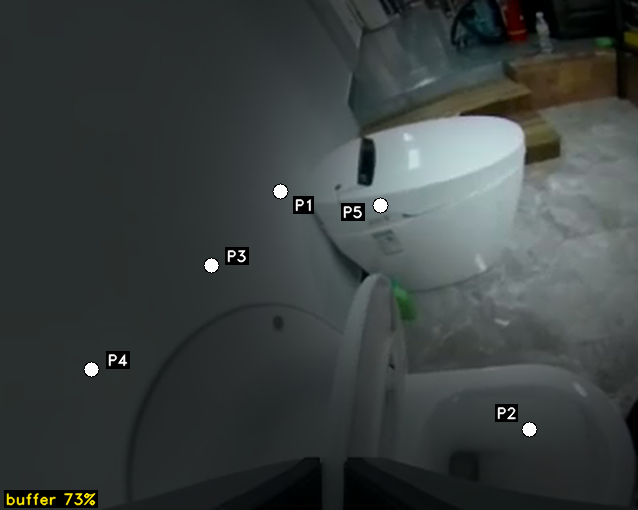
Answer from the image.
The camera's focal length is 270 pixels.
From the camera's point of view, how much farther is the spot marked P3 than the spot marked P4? Roughly 24.5 centimetres.
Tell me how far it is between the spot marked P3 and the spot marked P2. Roughly 69.9 centimetres.
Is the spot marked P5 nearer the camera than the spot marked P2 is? Nope.
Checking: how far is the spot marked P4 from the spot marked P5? Roughly 72.4 centimetres.
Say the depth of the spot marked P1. Roughly 81.3 centimetres.
